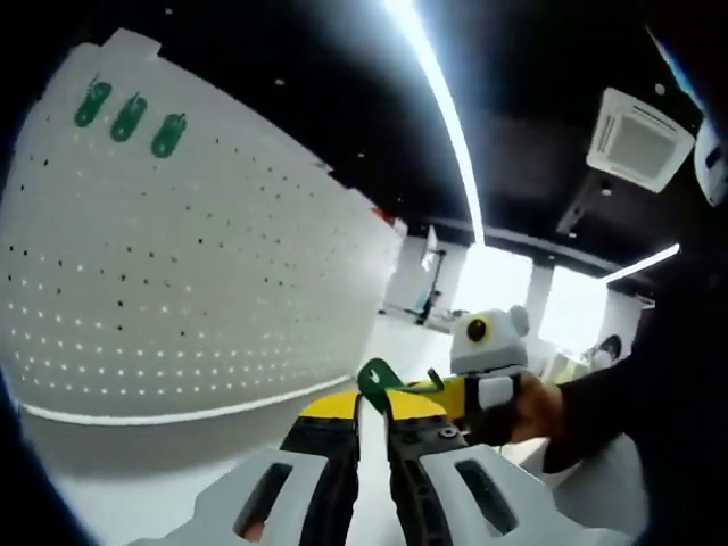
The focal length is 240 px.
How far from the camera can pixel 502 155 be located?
2.281 metres

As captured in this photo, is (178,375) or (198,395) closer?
(178,375)

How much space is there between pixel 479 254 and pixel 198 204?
5.653m

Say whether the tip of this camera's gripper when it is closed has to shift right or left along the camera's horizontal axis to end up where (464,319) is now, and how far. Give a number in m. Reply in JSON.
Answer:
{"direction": "right", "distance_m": 0.102}

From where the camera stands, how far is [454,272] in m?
5.254

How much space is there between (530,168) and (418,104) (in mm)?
1581

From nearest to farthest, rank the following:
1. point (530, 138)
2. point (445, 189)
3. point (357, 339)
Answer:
point (357, 339) < point (530, 138) < point (445, 189)

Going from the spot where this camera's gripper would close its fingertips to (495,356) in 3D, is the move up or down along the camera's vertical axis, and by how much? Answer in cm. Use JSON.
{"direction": "down", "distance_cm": 2.2}

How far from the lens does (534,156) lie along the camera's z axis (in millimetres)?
2018

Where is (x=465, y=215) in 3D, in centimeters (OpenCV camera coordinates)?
(188.0, -120.8, 430.1)

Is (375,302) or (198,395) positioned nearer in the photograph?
(198,395)

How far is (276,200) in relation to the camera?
0.883ft

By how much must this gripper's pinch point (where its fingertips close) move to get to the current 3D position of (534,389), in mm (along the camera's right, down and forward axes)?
(159, 55, 46)

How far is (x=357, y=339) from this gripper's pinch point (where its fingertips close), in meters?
0.422

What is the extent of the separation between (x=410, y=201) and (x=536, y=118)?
2995 millimetres

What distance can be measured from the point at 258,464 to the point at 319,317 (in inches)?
14.14

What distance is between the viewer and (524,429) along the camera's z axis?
0.168 meters

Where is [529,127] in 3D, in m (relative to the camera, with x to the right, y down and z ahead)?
(1.598, -1.489, 1.651)

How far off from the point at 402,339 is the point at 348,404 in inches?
44.84

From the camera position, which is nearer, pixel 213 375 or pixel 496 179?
pixel 213 375

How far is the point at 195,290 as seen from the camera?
8.15 inches

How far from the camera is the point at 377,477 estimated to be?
0.780ft

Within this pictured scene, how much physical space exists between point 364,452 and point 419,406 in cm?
29.1

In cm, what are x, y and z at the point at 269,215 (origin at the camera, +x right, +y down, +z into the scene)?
(-11.9, -7.5, 26.6)

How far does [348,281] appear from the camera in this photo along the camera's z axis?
446 mm

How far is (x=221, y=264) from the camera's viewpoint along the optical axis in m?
0.229

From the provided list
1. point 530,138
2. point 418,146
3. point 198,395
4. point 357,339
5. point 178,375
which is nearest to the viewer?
point 178,375
